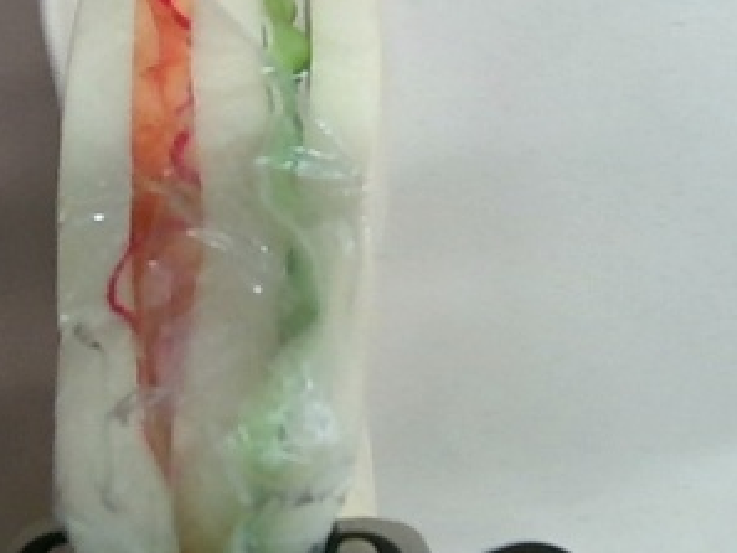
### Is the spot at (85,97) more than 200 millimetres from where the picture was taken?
No.

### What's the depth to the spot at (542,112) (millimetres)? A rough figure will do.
248

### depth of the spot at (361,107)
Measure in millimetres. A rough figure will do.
135

